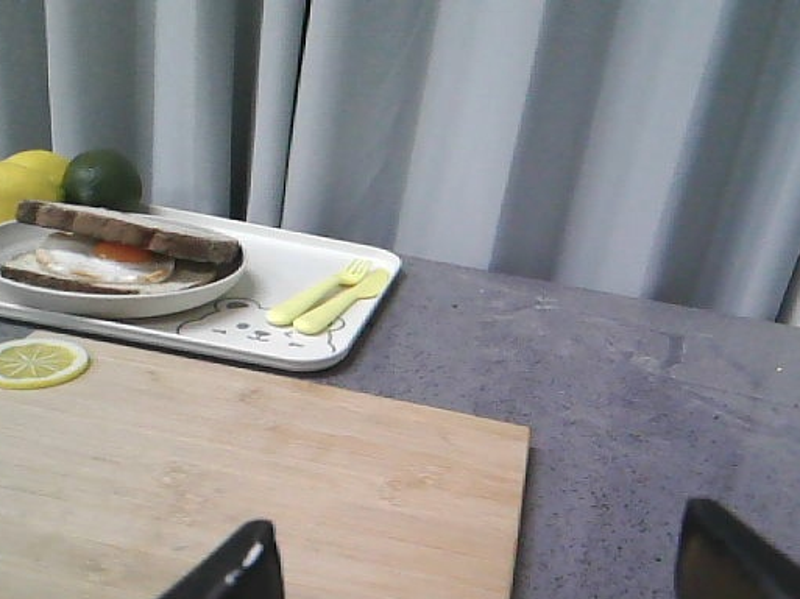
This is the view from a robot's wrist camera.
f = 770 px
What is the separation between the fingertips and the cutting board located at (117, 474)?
approx. 32.0 cm

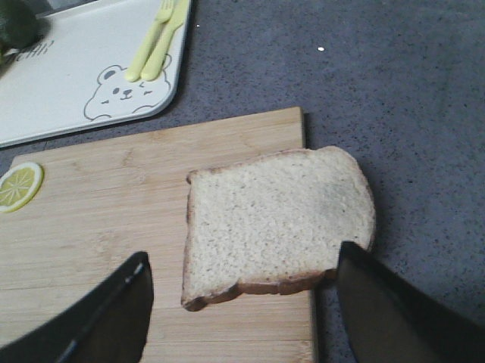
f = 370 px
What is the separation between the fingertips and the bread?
approx. 15.5 cm

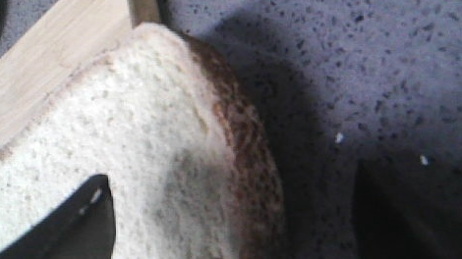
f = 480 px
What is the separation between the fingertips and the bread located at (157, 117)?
approx. 3.8 cm

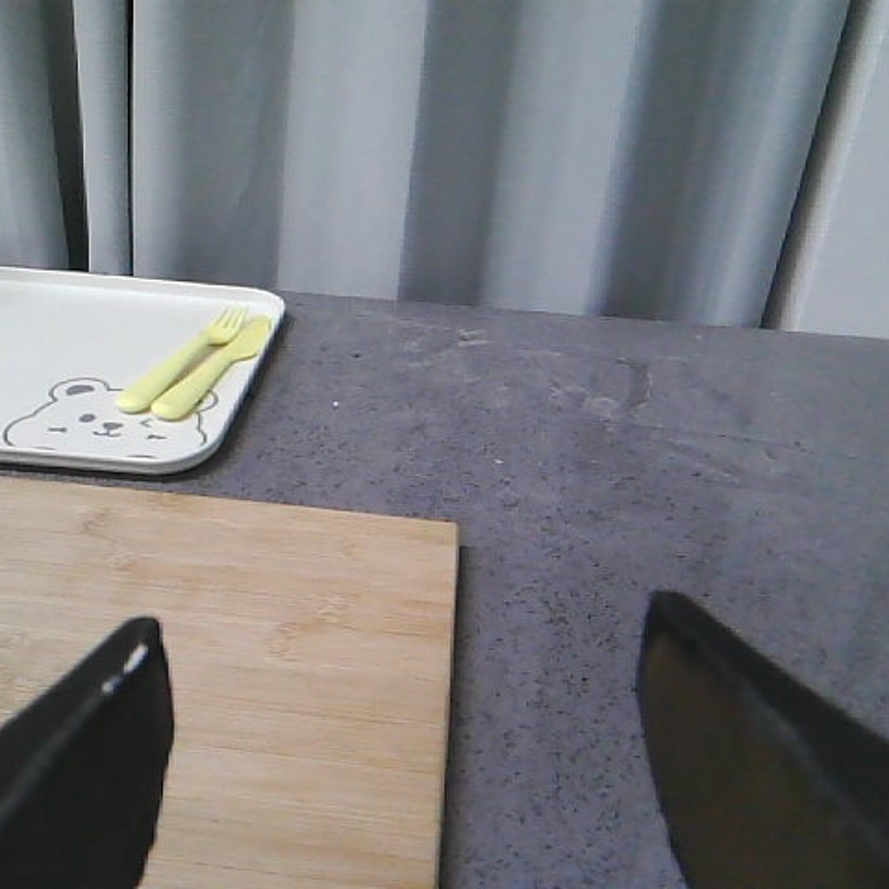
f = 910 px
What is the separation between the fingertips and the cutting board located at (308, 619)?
approx. 27.5 cm

